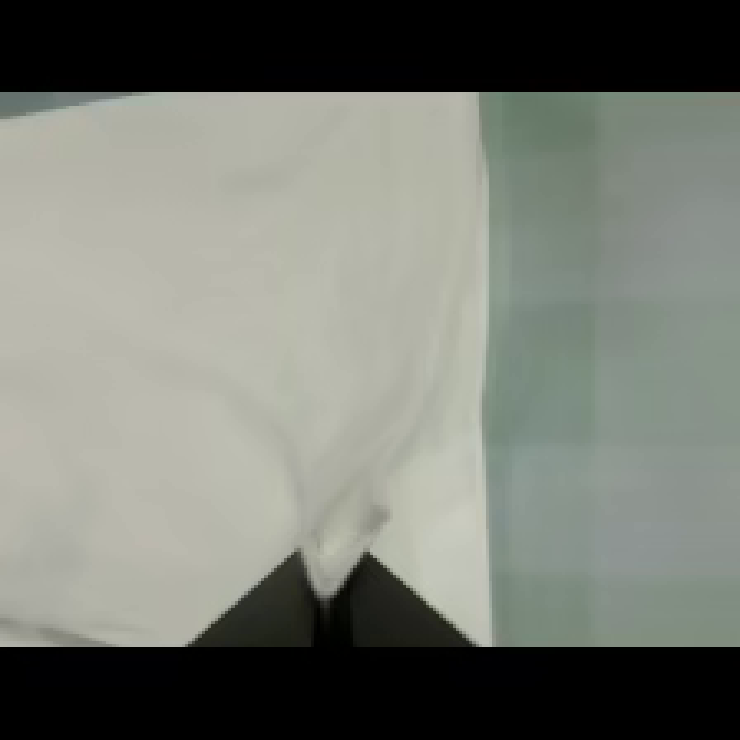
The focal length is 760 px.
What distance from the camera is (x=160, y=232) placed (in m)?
0.23

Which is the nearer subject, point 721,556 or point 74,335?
point 721,556

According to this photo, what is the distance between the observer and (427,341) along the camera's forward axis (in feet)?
0.71

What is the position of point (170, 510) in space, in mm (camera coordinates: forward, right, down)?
(250, -50, 32)

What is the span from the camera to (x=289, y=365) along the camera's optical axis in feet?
0.76

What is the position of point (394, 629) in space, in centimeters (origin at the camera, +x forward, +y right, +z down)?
(13.8, 1.3, 4.0)

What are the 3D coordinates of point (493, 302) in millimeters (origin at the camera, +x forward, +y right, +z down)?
(210, 48, -31)

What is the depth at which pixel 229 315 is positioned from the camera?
233 mm

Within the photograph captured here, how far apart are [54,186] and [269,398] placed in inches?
3.79

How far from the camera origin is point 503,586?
227mm

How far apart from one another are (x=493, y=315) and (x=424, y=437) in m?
0.04

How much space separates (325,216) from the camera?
220mm

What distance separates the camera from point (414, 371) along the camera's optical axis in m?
0.22

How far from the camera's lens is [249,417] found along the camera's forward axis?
0.775 ft

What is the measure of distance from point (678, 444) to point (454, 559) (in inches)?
2.81

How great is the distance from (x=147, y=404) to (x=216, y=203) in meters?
0.07

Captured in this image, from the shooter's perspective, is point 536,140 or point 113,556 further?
point 113,556

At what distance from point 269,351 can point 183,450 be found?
0.144 feet

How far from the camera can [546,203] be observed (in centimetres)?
20.0

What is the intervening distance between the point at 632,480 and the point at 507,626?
59 mm

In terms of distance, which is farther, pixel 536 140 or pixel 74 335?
pixel 74 335
